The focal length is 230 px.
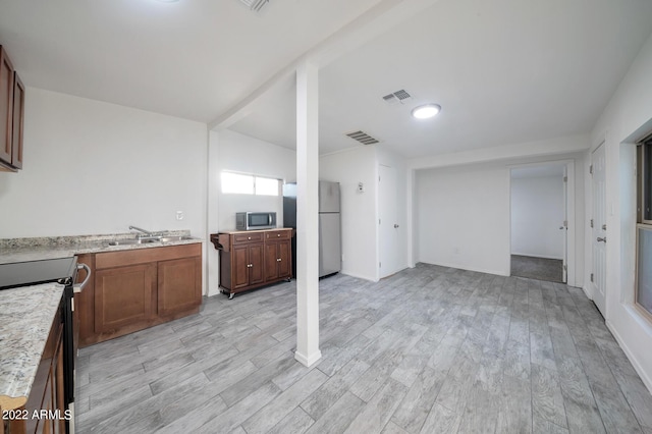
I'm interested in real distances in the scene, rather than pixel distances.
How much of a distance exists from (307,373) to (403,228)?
3815mm

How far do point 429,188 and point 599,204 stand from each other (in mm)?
2810

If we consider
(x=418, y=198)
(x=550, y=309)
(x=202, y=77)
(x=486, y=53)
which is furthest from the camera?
(x=418, y=198)

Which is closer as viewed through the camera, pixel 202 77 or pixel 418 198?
pixel 202 77

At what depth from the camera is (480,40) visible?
162 centimetres

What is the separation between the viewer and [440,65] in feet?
6.23

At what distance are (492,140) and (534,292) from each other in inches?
96.4

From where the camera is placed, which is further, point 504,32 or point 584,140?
point 584,140

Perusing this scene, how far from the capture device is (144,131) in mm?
2865

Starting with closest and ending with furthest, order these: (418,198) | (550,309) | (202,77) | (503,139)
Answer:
(202,77) → (550,309) → (503,139) → (418,198)

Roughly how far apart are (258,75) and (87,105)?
2042 mm

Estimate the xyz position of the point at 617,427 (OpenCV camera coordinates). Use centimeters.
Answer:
(170, 122, 132)

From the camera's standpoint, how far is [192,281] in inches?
105

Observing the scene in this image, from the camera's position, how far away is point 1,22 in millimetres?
1526

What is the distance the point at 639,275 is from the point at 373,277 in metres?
2.84

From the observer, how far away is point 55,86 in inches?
89.3

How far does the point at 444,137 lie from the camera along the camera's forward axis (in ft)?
11.7

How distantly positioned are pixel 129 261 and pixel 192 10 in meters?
2.22

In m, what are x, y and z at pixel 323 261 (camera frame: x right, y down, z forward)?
(-0.05, 0.79, 4.05)

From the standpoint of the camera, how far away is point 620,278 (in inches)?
83.3

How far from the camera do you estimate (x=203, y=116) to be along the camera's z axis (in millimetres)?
3107

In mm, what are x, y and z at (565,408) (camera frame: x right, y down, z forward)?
(1533, 1220, 1452)

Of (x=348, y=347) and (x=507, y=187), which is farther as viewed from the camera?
(x=507, y=187)
